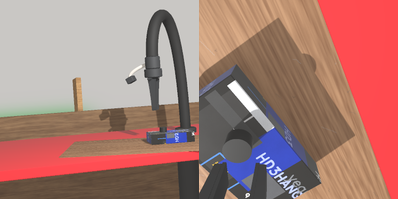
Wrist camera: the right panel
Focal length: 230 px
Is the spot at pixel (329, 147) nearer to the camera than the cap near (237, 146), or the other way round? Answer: The cap near (237, 146).
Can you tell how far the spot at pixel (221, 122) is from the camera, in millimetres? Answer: Around 211 millimetres.
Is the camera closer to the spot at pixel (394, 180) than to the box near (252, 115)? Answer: No.
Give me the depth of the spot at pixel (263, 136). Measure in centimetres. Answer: Around 22.3 centimetres.
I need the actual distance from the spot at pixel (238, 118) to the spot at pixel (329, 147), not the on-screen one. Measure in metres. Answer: Around 0.125 metres.
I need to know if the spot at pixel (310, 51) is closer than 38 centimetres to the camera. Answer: Yes.
